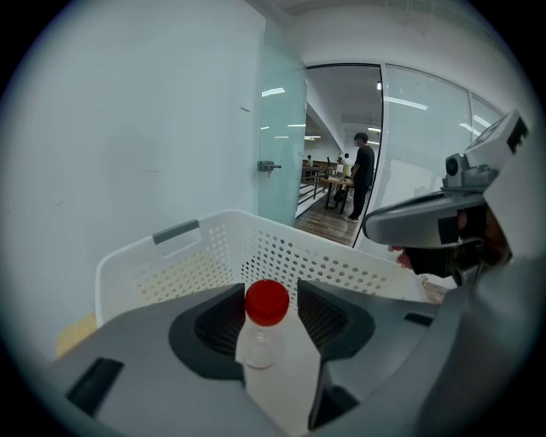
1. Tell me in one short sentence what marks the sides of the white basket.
The sides of the white basket are covered with rows of small holes.
2. What depth does the camera see the surface at (223,140) at? Use a full sentence.
The range from the camera to the surface at (223,140) is 67.8 cm.
3. Depth of the basket wall at (212,247) from the viewer? Use a full sentence.
Looking through the camera, the basket wall at (212,247) is about 24.9 cm away.
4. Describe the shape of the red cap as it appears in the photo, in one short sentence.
The red cap looks round.
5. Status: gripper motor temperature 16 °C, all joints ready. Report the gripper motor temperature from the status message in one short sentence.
The gripper motor temperature is 16 °C.
6. Report the depth value at the surface at (248,183). Use a full sentence.
The camera is separated from the surface at (248,183) by 97.9 cm.
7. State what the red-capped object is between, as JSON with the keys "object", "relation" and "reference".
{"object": "red-capped object", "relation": "between", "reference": "gripper fingers"}
